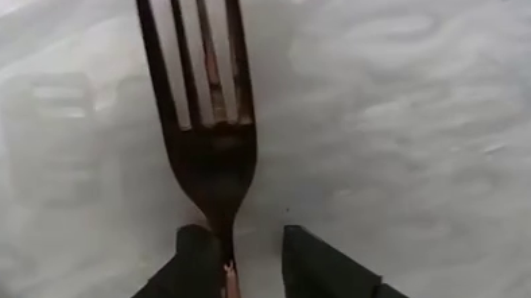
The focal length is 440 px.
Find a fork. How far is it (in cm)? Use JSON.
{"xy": [209, 149], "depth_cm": 8.8}
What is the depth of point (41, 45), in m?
0.08
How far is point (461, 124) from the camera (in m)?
0.09
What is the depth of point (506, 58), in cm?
8.8
